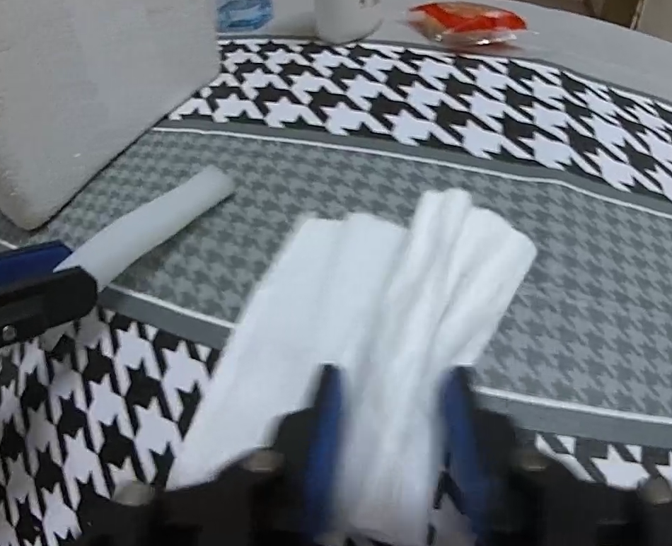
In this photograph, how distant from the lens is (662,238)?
0.497ft

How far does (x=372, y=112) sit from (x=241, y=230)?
100mm

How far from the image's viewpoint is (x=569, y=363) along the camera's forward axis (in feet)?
0.413

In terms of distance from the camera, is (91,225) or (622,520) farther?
(91,225)

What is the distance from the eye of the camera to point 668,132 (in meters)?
0.197

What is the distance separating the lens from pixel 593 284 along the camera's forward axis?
5.60 inches

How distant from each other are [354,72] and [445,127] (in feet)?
0.269

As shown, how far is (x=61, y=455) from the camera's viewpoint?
123 mm

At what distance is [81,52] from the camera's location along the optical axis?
0.172 m

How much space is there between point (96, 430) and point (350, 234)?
118 millimetres

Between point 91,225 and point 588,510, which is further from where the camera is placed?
point 91,225

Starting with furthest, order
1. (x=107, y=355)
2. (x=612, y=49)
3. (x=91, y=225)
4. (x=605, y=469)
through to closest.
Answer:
(x=612, y=49), (x=91, y=225), (x=107, y=355), (x=605, y=469)

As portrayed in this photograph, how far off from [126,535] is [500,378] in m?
0.113

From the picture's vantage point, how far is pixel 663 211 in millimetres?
161

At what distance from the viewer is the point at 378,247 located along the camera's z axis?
15.4 cm

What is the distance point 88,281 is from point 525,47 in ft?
1.012

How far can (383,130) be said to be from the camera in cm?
21.0

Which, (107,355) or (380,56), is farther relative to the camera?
(380,56)

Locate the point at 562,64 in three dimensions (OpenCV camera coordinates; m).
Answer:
(0.154, -0.147, 0.248)

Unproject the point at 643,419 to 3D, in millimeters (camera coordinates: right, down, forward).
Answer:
(98, 49, 109)

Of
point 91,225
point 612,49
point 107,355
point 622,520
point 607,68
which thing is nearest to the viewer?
point 622,520

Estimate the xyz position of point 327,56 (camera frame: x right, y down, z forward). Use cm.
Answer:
(-0.9, -14.7, 27.0)

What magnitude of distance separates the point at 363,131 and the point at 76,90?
0.155 metres
